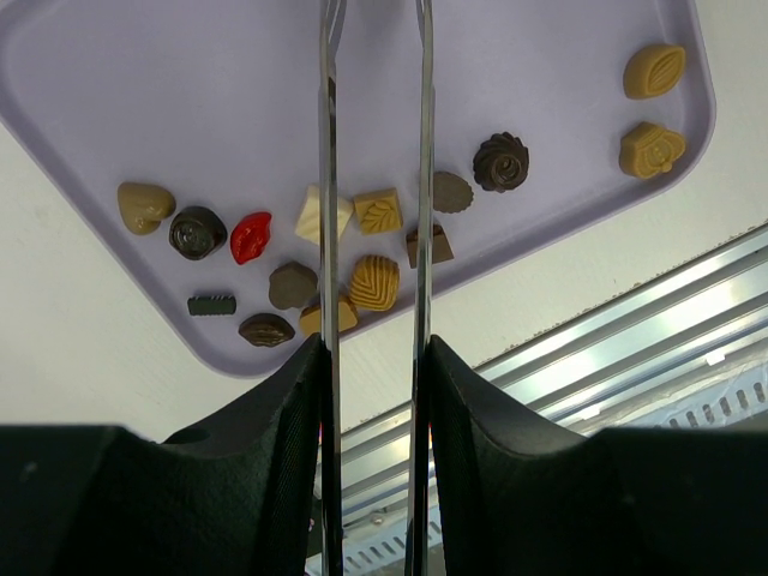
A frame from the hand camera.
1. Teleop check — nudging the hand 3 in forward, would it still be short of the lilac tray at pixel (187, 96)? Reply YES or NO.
YES.
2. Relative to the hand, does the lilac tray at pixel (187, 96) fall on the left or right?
Left.
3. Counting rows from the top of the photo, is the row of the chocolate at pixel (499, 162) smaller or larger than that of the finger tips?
Smaller.
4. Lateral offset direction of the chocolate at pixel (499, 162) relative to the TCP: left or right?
Right.
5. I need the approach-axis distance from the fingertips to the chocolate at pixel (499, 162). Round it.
11 cm.
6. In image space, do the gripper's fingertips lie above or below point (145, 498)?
Above.
